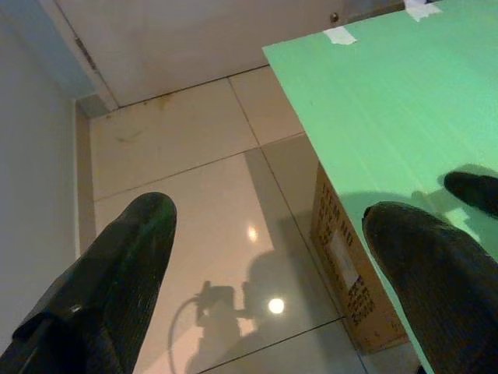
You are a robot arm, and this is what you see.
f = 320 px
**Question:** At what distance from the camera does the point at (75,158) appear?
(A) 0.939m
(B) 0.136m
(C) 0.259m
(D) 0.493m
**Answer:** (A) 0.939m

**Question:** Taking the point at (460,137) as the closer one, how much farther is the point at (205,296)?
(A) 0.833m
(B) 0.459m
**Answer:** (B) 0.459m

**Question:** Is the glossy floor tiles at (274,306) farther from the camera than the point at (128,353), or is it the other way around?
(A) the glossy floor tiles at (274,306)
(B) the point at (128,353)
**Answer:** (A) the glossy floor tiles at (274,306)

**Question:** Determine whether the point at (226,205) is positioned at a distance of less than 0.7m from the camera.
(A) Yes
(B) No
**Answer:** (B) No

